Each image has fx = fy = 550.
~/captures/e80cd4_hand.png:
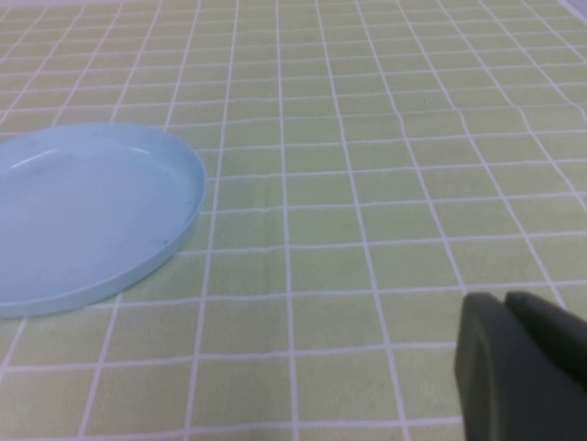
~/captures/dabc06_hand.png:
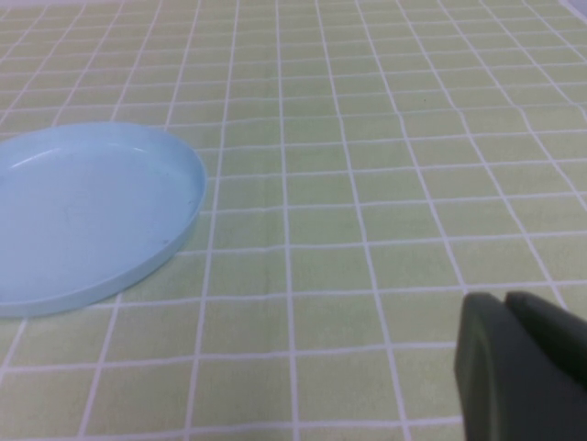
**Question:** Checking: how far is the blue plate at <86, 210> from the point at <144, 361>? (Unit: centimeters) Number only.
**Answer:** 14.5

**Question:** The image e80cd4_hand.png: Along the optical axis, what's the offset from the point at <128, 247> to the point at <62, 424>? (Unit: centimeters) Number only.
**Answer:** -9.0

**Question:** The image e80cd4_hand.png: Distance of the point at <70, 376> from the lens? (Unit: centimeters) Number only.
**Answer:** 29.9

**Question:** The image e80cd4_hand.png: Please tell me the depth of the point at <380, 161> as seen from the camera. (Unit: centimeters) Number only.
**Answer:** 44.6

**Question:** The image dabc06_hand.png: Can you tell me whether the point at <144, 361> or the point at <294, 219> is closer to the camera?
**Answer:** point at <144, 361>

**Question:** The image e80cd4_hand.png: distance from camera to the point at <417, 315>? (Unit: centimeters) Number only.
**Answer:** 32.3

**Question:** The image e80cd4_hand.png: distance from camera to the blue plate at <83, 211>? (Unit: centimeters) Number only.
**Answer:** 39.9

